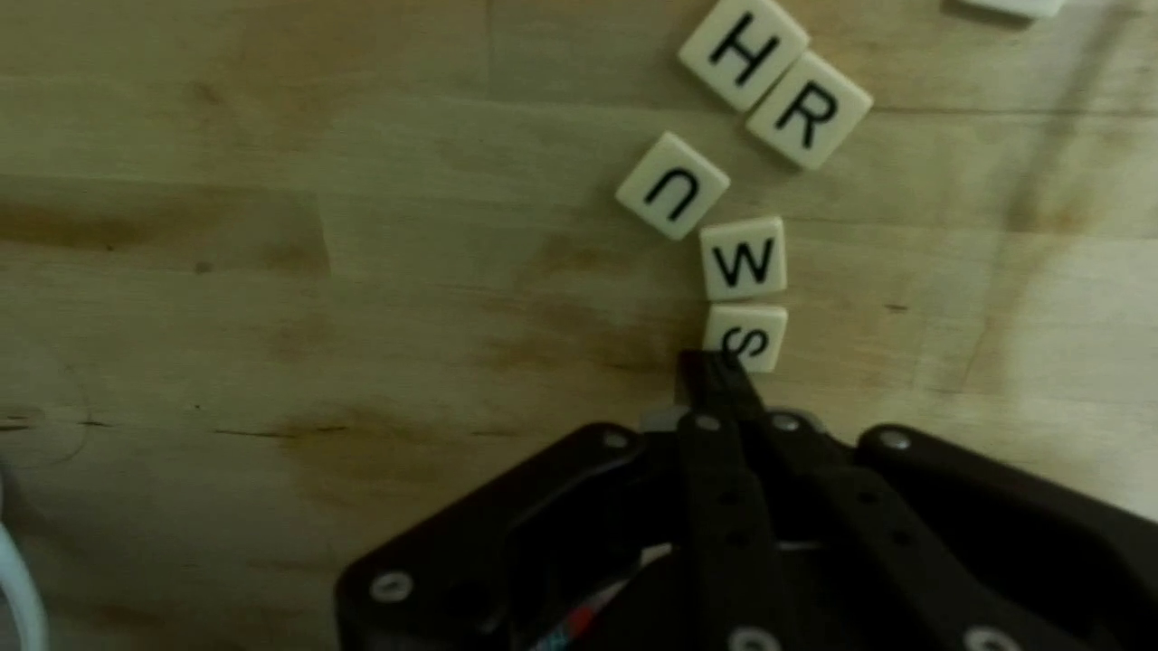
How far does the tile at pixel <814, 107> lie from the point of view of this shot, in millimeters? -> 135 millimeters.
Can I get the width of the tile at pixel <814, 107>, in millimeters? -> 18 millimeters.
